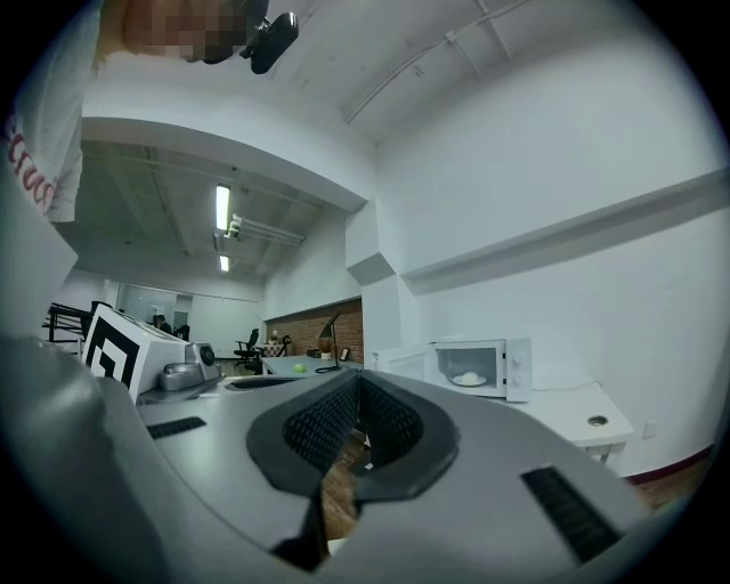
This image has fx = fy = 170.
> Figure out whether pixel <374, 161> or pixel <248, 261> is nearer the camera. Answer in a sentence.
It's pixel <374, 161>.
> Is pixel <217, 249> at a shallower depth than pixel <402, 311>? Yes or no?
No.
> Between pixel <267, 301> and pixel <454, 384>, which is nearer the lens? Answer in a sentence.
That would be pixel <454, 384>.
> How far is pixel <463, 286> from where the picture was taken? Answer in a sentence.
It's about 1.04 m away.
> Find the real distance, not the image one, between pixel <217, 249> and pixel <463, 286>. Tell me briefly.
Around 4.73 m, point to point.
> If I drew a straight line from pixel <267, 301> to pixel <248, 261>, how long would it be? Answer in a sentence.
It's about 1.43 m.
